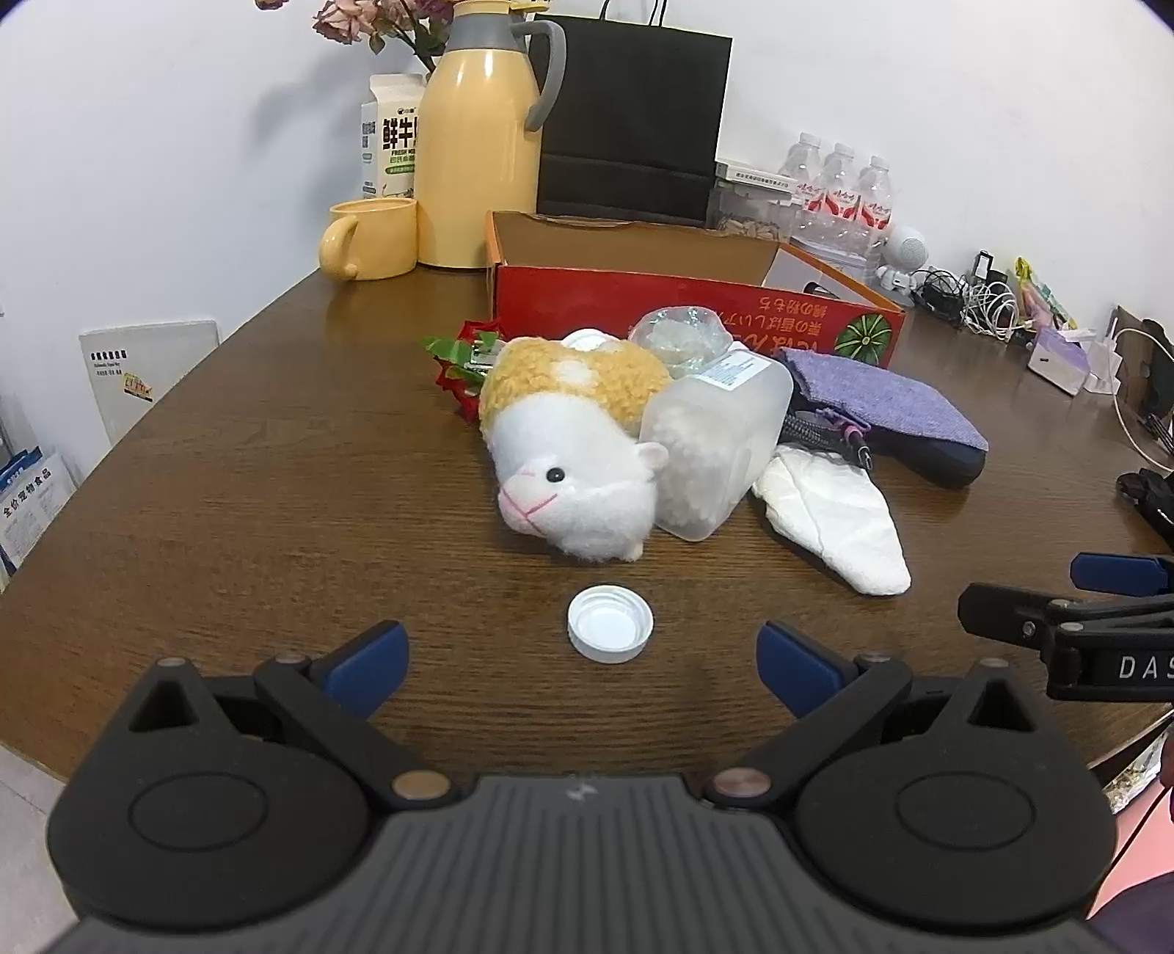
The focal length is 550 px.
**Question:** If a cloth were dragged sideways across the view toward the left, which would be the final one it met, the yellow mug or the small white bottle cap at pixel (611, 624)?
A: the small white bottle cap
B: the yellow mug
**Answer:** B: the yellow mug

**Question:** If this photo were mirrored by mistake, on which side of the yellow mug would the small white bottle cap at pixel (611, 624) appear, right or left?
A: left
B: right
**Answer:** A: left

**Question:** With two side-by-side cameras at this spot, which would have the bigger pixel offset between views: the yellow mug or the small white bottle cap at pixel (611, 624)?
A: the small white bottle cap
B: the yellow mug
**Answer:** A: the small white bottle cap

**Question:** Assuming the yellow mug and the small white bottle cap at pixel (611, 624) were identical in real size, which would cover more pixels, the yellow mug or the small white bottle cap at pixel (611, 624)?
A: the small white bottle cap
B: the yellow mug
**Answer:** A: the small white bottle cap

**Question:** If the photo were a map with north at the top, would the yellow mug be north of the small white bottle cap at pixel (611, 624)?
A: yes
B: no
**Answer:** A: yes

